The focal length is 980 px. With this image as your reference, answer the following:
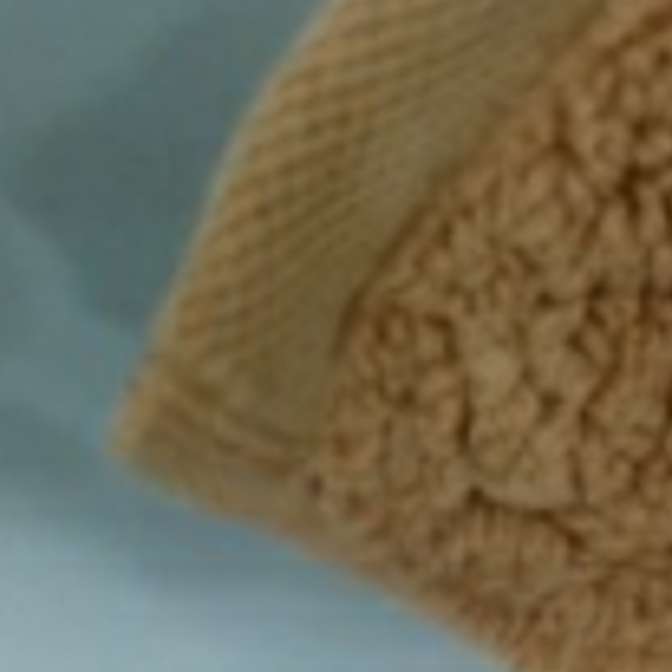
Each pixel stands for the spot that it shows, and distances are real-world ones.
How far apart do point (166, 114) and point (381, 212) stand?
0.049 ft

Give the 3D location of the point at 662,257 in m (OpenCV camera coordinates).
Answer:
(0.020, -0.005, 0.061)

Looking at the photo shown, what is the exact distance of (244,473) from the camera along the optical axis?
6.3 cm

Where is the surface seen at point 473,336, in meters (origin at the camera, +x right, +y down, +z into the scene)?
(0.009, 0.000, 0.064)

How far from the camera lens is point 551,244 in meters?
0.062

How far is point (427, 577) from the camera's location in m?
0.073

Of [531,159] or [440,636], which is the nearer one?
[531,159]

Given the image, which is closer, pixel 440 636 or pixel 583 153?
pixel 583 153

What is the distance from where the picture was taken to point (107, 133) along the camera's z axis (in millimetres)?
64

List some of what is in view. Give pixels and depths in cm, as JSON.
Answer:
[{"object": "towel", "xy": [499, 362], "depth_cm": 6.5}]

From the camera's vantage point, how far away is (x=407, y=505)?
6.9 centimetres

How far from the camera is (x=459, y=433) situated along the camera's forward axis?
0.218 ft

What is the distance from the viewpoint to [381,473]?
0.068 m

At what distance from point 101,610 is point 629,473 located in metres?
0.044

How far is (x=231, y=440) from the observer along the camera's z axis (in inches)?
2.40

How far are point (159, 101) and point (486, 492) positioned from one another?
34 millimetres
